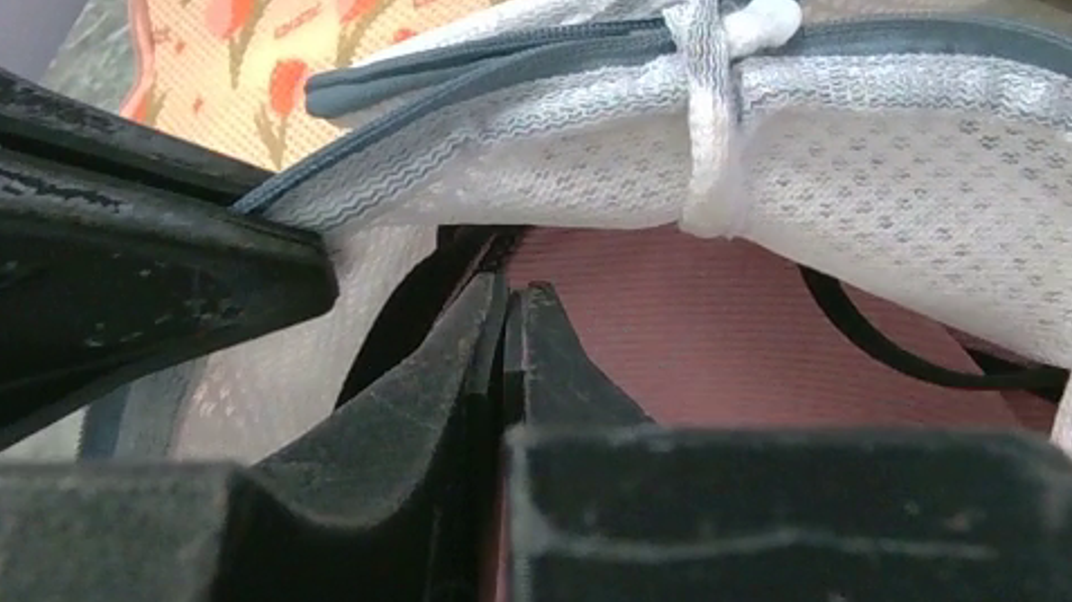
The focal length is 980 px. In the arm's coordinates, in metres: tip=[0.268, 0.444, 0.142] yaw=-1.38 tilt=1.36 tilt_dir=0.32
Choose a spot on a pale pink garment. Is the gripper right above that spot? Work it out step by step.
Pale pink garment: pixel (767, 385)
Spot straight below the gripper: (691, 401)
Error right in the picture ≈ 0.016 m
Error up in the picture ≈ 0.003 m
Picture right, in the arm's axes = (cos(yaw), sin(yaw)) = (cos(-1.38), sin(-1.38)) = (0.190, -0.982)
Picture up, in the arm's axes = (-sin(yaw), cos(yaw)) = (0.982, 0.190)
Move = error right · picture right + error up · picture up = 0.016 · (0.190, -0.982) + 0.003 · (0.982, 0.190) = (0.006, -0.015) m
New position = tip + move = (0.268, 0.444) + (0.006, -0.015) = (0.274, 0.429) m
Distance to move = √(0.006² + (-0.015)²) = 0.016 m
Lined up (within 0.02 m)? 0.016 < 0.02, so yes
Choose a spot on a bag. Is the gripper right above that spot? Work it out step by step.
Bag: pixel (720, 88)
Spot straight below the gripper: (691, 401)
Error right in the picture ≈ 0.039 m
Error up in the picture ≈ 0.023 m
Picture right, in the arm's axes = (cos(yaw), sin(yaw)) = (cos(-1.38), sin(-1.38)) = (0.190, -0.982)
Picture up, in the arm's axes = (-sin(yaw), cos(yaw)) = (0.982, 0.190)
Move = error right · picture right + error up · picture up = 0.039 · (0.190, -0.982) + 0.023 · (0.982, 0.190) = (0.030, -0.034) m
New position = tip + move = (0.268, 0.444) + (0.030, -0.034) = (0.298, 0.410) m
Distance to move = √(0.030² + (-0.034)²) = 0.045 m
Lined up (within 0.02 m)? 0.045 ≥ 0.02, so no
